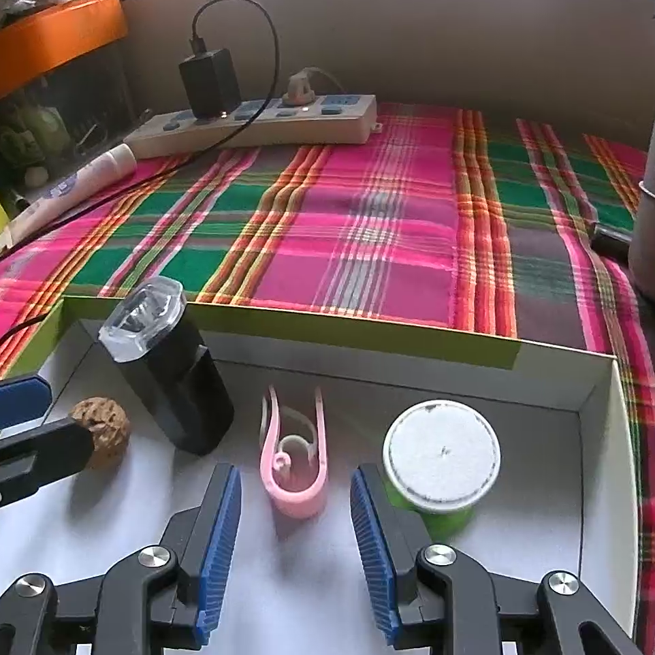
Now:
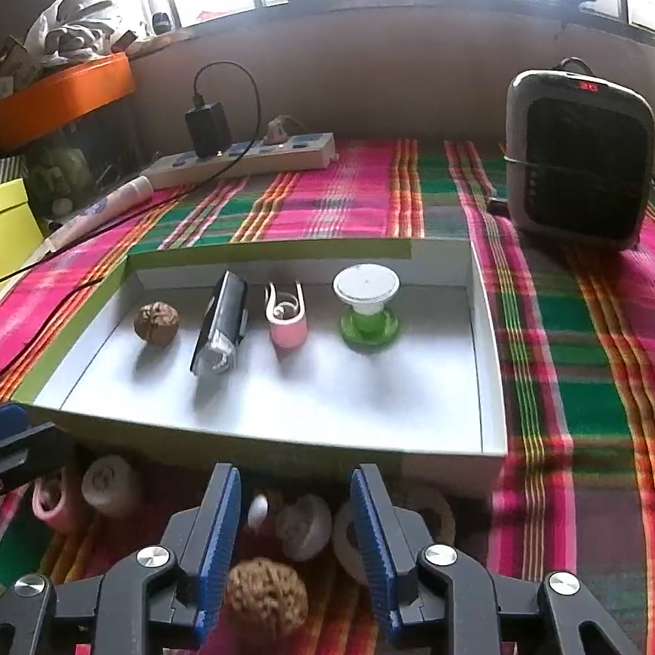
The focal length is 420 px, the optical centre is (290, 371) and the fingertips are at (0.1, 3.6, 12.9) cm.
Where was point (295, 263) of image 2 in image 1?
[319, 347]
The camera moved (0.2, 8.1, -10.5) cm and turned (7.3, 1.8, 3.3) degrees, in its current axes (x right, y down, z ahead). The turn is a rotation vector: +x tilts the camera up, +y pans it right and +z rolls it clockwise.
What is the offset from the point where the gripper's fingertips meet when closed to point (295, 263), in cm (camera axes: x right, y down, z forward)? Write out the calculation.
In image 1: (319, 347)
Lens distortion: small
With the camera's turn undone = (319, 347) rotated by (-7.3, -1.8, -3.3) degrees = (306, 399)
Shift in y = 399 - 263 = 136 px
Pixels from centre = 399 - 371 = 28 px
Depth = (focal length · move down - pixels from centre · move ahead) / shift = (420 · 8.1 - 28 · (-10.5)) / 136 = (3402 - (-294)) / 136 = 3696 / 136 = 27.2 cm
Right of the camera ≈ 0.3 cm
Down from the camera ≈ -7.2 cm
From the fingertips = (right, down, depth) - fingertips = (0.3, -7.2, 27.2) - (0.1, 3.6, 12.9) = (0.2, -10.8, 14.3) cm
Would closing now pinch that exact spot? no
